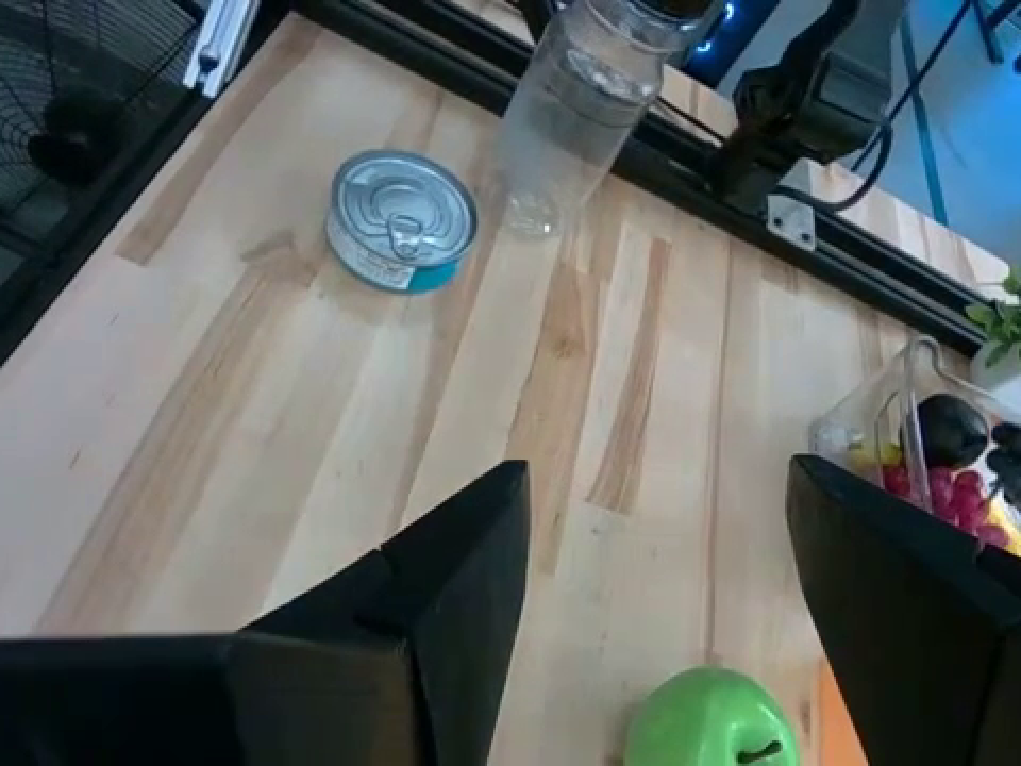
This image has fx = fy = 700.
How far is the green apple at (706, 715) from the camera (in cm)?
32.4
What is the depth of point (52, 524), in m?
0.285
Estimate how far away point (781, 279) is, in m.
0.597
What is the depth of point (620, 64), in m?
0.372
